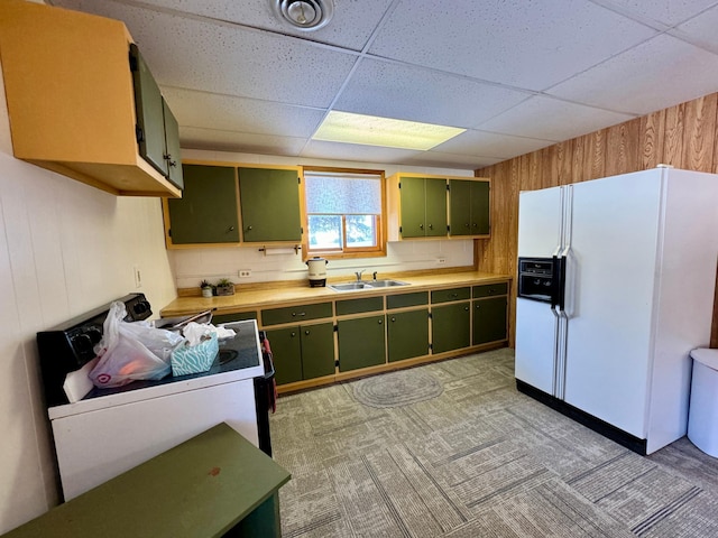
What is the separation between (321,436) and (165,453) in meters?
1.29

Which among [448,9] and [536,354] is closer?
[448,9]

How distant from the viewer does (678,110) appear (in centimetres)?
210

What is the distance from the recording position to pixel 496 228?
3727mm

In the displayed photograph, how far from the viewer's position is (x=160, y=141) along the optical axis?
1.31 metres

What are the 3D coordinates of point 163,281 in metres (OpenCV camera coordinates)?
(-1.59, 0.10, 2.36)

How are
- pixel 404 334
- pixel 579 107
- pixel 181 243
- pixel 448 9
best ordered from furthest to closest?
pixel 404 334 > pixel 181 243 > pixel 579 107 > pixel 448 9

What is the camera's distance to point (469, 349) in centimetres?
343

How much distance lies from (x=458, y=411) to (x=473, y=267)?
230cm

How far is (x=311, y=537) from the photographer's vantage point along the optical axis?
137 centimetres

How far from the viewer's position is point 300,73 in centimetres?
160

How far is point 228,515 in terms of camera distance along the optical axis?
78 cm

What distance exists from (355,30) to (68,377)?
5.65 feet

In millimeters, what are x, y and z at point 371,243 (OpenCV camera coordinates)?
(160, -314, 3615)

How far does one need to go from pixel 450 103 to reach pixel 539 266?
1.46 m

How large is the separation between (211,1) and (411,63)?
95cm

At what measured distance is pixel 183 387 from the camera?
1.07 metres

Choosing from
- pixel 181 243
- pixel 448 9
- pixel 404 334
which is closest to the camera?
pixel 448 9

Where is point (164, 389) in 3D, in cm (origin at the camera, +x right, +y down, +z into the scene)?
(-70, 43, 105)

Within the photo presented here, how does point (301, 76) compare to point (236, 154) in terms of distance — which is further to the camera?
point (236, 154)

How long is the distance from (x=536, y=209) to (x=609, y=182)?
52 centimetres

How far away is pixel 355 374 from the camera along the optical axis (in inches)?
115

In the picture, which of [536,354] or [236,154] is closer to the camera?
[536,354]
